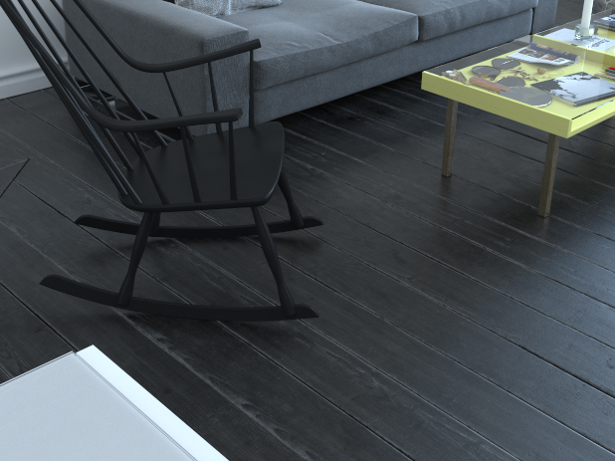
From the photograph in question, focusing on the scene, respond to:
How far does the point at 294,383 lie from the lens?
7.24 ft

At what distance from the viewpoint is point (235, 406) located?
214 centimetres

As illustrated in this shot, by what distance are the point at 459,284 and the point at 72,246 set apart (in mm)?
1207

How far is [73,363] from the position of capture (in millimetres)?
10274

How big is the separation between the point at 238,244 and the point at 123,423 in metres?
7.75

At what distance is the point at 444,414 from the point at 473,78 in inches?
382

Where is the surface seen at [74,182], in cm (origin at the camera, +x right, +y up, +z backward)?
(-84, 17, -318)

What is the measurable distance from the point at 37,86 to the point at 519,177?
86.6 inches

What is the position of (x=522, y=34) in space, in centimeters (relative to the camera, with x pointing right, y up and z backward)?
(113, 103, -451)

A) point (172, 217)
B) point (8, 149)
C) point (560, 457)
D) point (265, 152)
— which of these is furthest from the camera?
point (8, 149)

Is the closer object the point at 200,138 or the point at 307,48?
the point at 200,138

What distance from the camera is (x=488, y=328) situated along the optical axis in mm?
2414

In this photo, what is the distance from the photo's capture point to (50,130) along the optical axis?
141 inches

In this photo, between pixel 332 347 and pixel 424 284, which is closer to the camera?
pixel 332 347

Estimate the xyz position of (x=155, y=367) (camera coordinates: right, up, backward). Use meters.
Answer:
(-0.38, -0.35, -2.26)

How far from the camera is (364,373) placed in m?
2.24

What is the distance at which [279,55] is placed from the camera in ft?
11.0

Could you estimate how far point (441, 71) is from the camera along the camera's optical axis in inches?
485

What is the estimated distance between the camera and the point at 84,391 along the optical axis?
10168mm

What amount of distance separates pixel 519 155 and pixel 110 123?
181cm

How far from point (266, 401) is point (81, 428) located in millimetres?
8422

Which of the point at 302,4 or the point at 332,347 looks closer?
the point at 332,347

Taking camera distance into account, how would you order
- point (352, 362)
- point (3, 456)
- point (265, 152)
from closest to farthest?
1. point (352, 362)
2. point (265, 152)
3. point (3, 456)
